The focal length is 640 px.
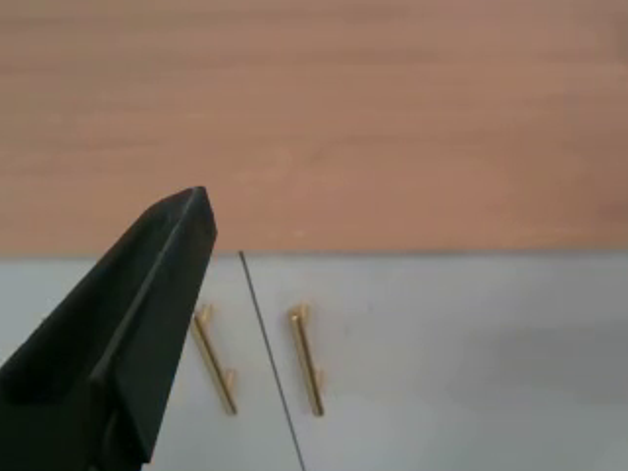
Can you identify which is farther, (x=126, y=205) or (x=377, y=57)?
(x=377, y=57)

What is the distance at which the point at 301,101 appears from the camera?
59.5cm

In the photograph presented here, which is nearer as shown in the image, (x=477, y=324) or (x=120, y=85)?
(x=477, y=324)

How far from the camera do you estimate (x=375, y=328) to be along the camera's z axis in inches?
21.57

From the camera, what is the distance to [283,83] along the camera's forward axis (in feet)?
2.05

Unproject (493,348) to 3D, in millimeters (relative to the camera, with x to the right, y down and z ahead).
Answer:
(160, 101, 555)

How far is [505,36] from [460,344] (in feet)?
1.09

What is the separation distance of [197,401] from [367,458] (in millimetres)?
213

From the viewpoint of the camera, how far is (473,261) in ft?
1.55

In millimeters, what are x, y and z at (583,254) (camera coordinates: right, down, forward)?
(194, 13, 439)

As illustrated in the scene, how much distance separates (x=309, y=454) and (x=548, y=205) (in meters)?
0.44

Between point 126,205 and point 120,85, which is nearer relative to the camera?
point 126,205

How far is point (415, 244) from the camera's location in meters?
0.45

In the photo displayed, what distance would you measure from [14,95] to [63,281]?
0.758 feet

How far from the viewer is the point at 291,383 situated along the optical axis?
628mm

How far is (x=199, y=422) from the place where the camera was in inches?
27.89

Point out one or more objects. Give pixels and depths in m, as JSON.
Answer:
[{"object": "cabinet doors", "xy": [426, 403], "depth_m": 0.635}]

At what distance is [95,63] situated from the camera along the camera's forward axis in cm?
69.4
